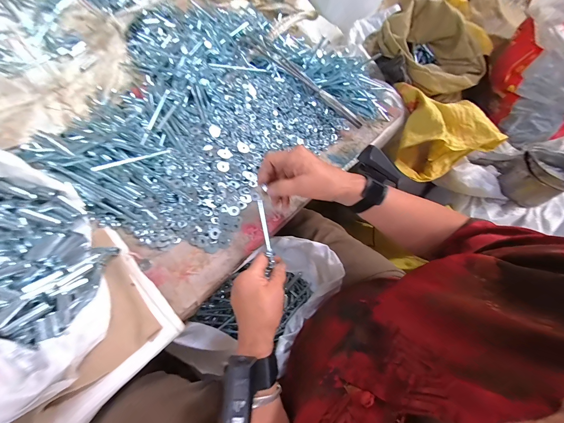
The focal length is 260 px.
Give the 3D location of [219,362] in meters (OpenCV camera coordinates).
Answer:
(-0.108, 0.261, 0.447)

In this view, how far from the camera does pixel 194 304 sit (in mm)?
385

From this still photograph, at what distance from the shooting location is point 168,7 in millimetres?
812

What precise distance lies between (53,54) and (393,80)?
2.905 feet

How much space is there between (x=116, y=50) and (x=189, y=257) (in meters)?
0.599

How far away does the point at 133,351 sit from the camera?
339 millimetres

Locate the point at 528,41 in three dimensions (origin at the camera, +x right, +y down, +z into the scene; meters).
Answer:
(0.653, -0.449, 0.685)

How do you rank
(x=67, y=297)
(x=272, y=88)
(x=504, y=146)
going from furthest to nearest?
(x=504, y=146) → (x=272, y=88) → (x=67, y=297)

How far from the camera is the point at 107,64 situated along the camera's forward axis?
632 millimetres

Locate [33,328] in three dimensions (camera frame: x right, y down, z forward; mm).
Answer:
(-292, 137, 303)

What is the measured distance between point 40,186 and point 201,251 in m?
0.241

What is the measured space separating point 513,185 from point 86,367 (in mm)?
986

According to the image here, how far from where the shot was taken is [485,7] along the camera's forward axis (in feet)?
2.652

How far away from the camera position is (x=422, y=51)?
0.771 metres

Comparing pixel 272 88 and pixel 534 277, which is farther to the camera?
pixel 272 88

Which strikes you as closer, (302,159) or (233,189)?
(302,159)

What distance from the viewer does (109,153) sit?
0.455 m

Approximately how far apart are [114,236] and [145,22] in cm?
61.1

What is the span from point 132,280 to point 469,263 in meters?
0.425

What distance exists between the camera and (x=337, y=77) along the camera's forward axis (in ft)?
1.880

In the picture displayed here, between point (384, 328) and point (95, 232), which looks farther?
point (95, 232)

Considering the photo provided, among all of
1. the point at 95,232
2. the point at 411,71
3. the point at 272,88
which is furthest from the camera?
the point at 411,71

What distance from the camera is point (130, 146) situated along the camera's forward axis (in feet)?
1.558
